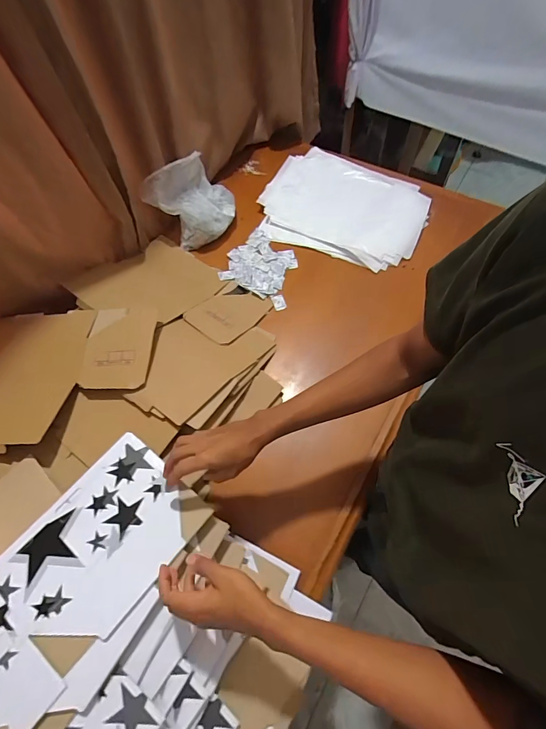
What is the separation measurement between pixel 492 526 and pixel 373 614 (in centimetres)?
124.3

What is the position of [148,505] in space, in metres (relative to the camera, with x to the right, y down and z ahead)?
(-0.196, 0.222, 0.573)

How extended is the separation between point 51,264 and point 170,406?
16.48 inches

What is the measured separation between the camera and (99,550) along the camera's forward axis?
54.8 centimetres

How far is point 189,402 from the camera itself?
2.288 ft

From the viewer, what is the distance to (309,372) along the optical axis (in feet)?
2.693

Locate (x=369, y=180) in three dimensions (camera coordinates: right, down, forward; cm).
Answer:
(27.5, -52.7, 103.7)

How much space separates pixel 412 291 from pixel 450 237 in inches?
8.34

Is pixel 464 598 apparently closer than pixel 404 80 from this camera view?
Yes

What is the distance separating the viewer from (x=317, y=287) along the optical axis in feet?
3.063

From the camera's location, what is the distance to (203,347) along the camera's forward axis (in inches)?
31.31

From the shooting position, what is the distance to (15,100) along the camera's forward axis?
57.0 centimetres

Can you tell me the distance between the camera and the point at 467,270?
34.6cm

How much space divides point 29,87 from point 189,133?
1.783 ft

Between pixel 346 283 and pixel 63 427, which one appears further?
pixel 346 283

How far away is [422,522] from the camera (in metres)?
0.381

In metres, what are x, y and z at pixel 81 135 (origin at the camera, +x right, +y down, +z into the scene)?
(-0.354, -0.425, 0.672)

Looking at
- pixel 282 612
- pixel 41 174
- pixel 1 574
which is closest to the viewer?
pixel 282 612

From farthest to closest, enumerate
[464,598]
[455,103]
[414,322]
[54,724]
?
[455,103]
[414,322]
[54,724]
[464,598]

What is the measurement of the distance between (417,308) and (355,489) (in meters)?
0.461

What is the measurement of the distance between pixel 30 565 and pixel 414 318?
0.884 meters

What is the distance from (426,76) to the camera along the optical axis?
1.173 metres

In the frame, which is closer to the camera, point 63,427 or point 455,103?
point 63,427
